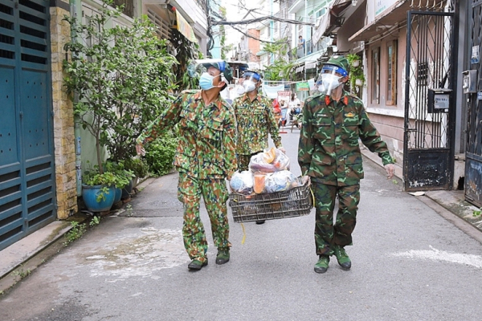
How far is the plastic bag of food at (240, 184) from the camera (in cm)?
466.8
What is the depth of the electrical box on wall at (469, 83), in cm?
710.2
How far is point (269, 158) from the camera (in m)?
4.89
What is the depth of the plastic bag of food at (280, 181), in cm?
457.8
